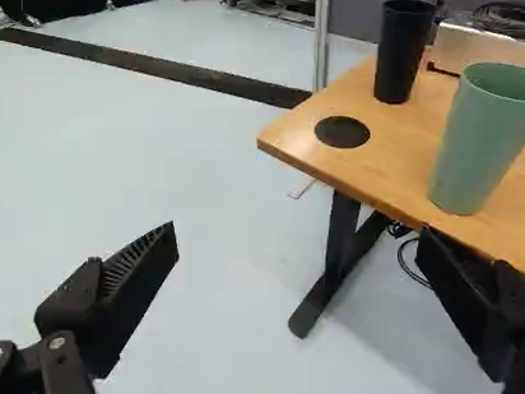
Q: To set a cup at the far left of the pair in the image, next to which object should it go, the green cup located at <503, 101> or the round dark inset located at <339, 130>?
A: the round dark inset
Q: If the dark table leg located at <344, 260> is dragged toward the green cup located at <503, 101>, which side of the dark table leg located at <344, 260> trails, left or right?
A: left
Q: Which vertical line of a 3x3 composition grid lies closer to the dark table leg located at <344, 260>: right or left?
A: right
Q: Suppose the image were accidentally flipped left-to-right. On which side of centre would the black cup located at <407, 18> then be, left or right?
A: left
